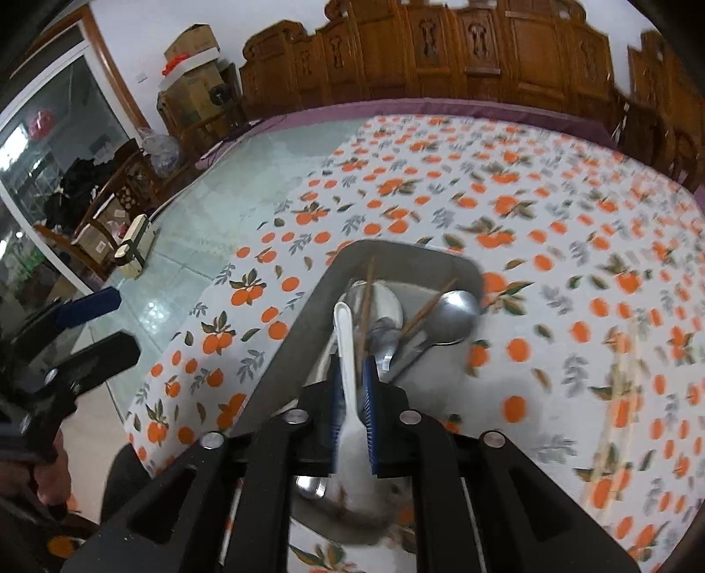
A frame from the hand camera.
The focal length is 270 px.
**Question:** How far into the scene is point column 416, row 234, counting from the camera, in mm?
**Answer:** 290 mm

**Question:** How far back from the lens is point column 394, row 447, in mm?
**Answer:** 71 mm

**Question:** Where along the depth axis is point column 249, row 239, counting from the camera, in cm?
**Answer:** 38.3 cm

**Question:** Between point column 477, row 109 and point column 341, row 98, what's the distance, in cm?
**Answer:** 74.2 cm

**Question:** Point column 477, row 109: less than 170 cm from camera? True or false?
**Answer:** True

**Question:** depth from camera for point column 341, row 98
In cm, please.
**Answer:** 114.5 cm

